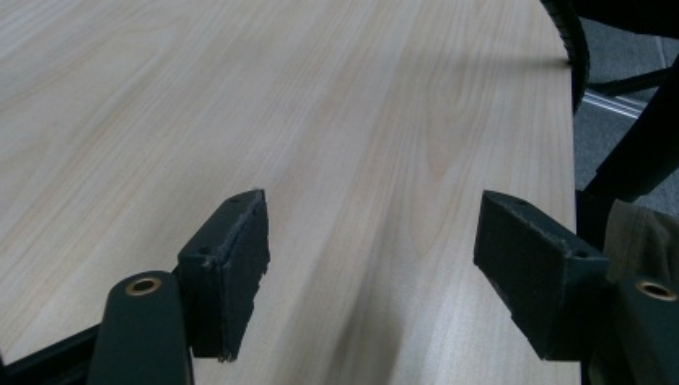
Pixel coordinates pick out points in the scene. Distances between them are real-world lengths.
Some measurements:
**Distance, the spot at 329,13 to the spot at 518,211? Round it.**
8 in

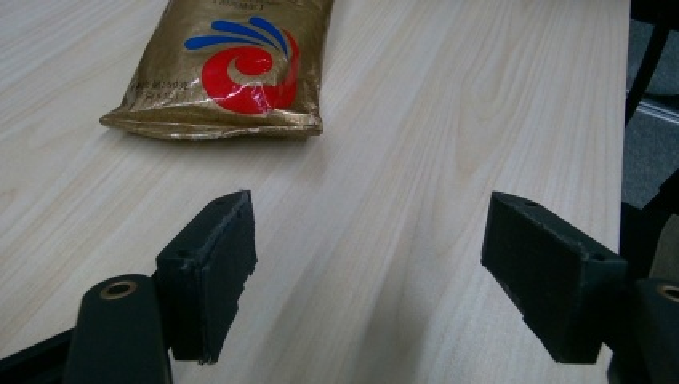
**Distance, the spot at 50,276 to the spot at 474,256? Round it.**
6 in

